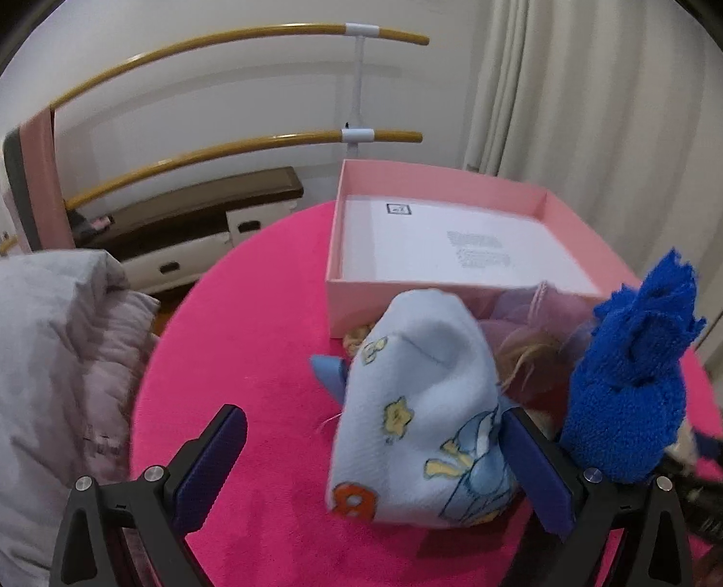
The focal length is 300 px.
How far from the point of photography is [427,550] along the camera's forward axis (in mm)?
92

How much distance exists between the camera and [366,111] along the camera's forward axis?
1.253 m

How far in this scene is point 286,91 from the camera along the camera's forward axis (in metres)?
1.069

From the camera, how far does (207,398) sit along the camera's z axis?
144 millimetres

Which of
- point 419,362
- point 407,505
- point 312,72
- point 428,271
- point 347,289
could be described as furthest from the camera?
point 312,72

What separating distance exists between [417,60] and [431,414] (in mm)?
1561

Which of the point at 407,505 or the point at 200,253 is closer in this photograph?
the point at 407,505

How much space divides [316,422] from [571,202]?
4.286 ft

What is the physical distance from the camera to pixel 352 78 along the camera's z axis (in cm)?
111.5

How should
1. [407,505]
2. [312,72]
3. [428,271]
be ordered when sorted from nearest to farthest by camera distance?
[407,505] → [428,271] → [312,72]

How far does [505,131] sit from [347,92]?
29.15 inches

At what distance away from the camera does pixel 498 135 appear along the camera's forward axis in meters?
1.208

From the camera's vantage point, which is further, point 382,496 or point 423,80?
point 423,80

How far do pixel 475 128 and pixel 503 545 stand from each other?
175.7 cm

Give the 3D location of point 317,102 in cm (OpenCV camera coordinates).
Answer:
(-19.9, -84.2, 114.7)

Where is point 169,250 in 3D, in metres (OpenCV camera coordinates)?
(-0.715, -0.174, 0.979)

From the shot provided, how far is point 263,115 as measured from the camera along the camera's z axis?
1107 mm

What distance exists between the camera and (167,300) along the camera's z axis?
1.119 m

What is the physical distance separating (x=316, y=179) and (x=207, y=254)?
24.79 inches

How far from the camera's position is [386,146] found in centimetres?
141.5

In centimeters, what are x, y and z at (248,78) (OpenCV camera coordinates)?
(-46.5, -89.4, 97.2)

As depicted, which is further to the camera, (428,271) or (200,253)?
(200,253)

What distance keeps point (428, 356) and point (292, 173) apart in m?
1.286
